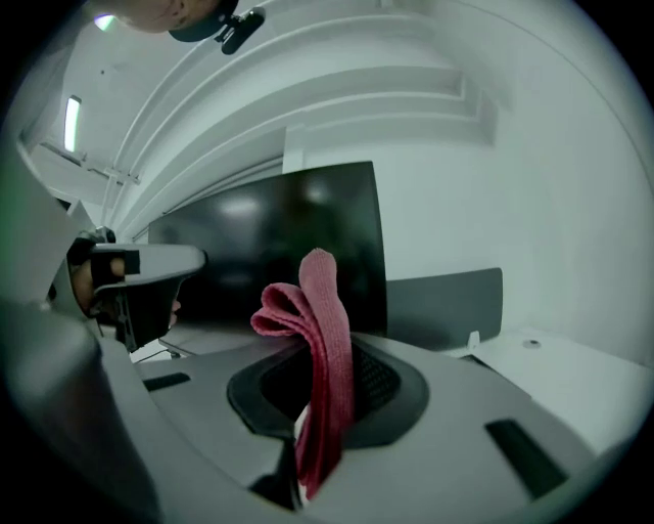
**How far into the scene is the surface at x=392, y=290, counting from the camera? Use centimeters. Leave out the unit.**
45.1

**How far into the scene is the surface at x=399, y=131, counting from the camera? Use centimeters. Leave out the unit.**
52.4

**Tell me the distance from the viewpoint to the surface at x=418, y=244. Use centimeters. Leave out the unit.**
49.4

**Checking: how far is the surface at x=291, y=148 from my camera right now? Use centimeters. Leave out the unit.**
60.5

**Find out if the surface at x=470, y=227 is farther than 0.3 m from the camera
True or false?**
true

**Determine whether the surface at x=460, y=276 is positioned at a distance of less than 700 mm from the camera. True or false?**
true

